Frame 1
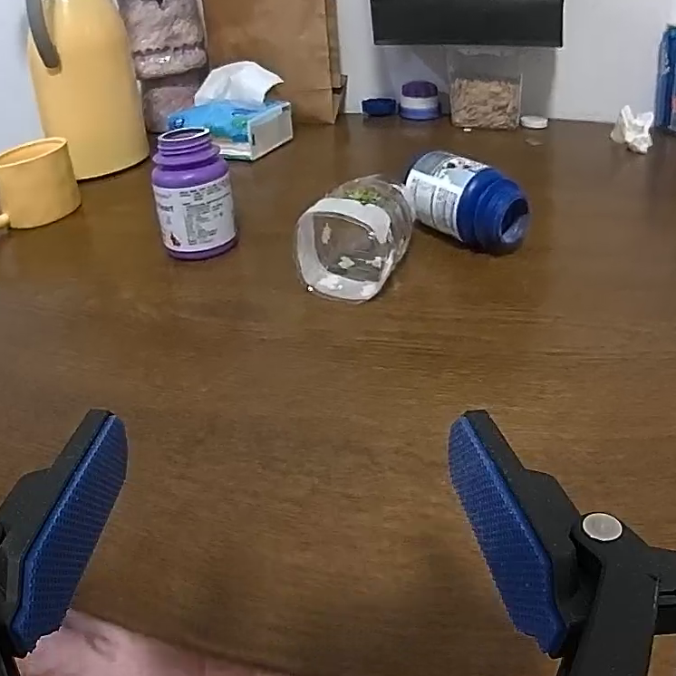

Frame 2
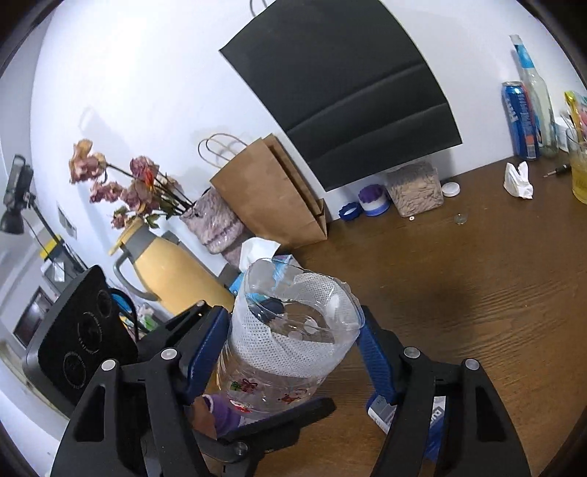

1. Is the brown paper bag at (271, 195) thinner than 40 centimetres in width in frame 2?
Yes.
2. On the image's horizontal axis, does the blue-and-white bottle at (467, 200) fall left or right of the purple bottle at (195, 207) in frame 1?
right
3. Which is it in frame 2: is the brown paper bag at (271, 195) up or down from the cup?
up
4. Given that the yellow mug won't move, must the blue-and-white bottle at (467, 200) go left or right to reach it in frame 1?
left
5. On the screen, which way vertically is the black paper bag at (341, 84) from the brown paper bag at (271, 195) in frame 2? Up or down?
up
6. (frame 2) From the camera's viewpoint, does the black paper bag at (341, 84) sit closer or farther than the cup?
farther
